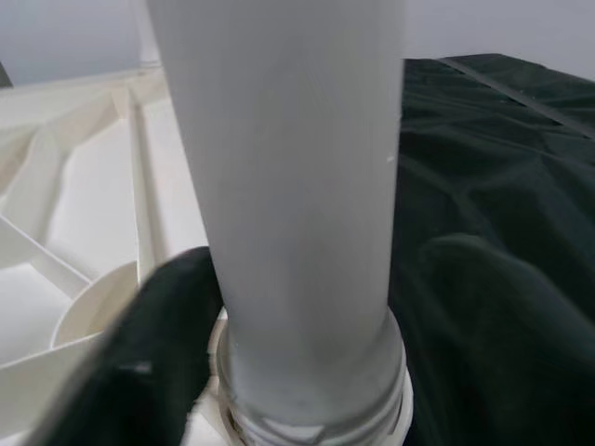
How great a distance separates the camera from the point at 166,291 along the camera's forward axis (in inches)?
2.89

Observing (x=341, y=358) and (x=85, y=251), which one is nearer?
(x=341, y=358)

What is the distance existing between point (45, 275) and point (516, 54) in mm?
634

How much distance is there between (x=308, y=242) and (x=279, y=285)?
0.01 meters

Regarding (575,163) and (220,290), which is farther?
(575,163)

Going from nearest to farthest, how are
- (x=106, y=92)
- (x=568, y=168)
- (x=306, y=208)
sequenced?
(x=306, y=208), (x=568, y=168), (x=106, y=92)

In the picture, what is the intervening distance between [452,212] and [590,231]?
7.1cm

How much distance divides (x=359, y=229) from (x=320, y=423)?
0.04 metres

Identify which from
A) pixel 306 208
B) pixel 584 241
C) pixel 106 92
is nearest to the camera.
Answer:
pixel 306 208

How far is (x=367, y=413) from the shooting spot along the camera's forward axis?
82mm

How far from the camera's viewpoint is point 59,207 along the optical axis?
28.1cm

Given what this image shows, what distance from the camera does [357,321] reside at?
74 mm

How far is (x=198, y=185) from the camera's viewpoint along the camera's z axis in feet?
0.22

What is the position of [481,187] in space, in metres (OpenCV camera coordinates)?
(0.125, -0.020, 0.256)

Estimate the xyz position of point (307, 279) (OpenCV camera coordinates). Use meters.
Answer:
(0.002, 0.011, 0.067)

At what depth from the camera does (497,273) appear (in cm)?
7.3

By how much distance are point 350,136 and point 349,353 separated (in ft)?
0.15

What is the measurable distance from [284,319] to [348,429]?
1.20 inches

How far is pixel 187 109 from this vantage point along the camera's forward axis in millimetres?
59

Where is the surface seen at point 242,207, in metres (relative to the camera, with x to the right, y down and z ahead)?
(-0.009, -0.001, 0.062)

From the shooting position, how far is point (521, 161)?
0.29 meters

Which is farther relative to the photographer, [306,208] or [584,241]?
[584,241]

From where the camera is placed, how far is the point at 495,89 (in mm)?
502
